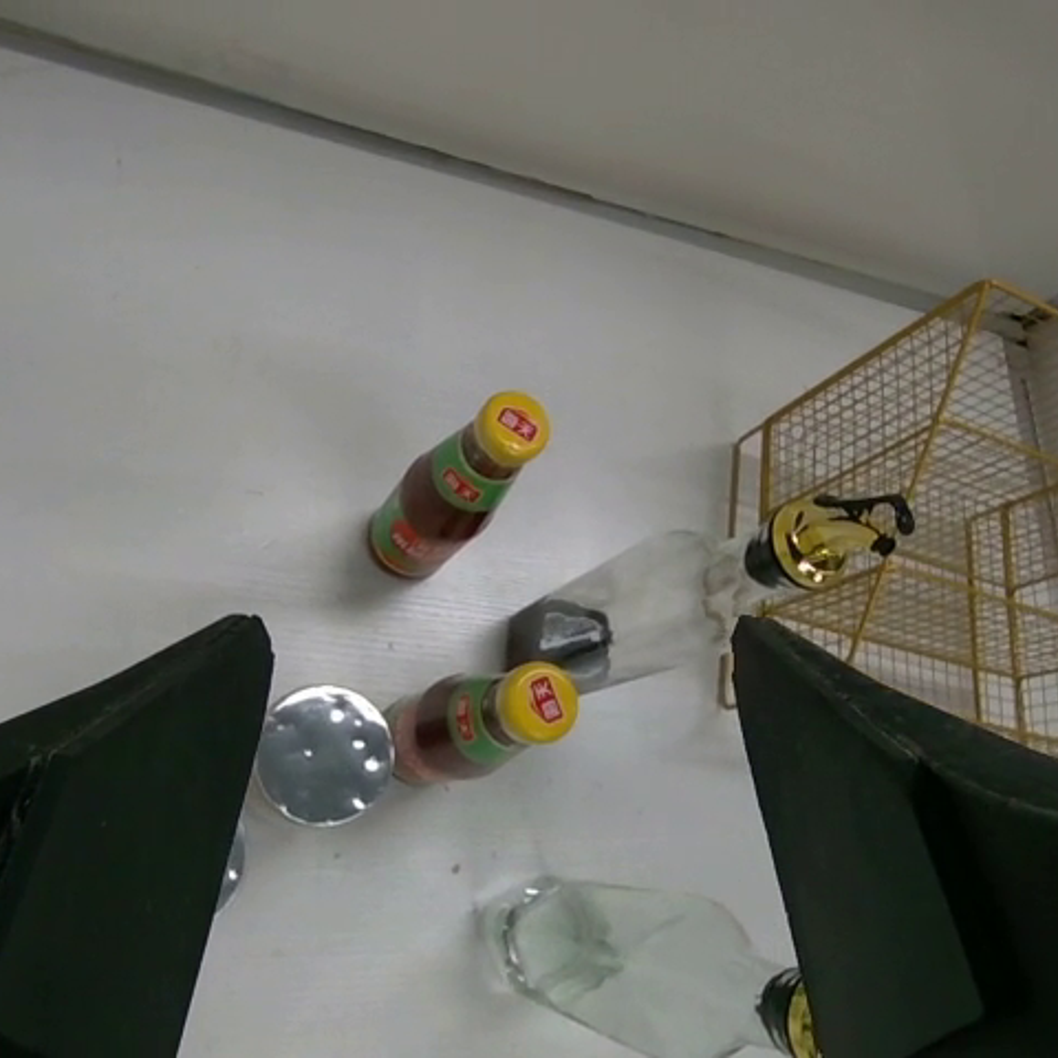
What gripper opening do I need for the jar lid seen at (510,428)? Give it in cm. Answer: 3 cm or so.
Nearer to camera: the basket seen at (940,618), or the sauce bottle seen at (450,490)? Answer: Looks like the sauce bottle.
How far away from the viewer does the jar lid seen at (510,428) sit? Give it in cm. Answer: 38 cm.
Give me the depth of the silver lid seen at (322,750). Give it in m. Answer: It's about 0.35 m away.
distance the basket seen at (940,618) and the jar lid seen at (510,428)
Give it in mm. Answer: roughly 498 mm
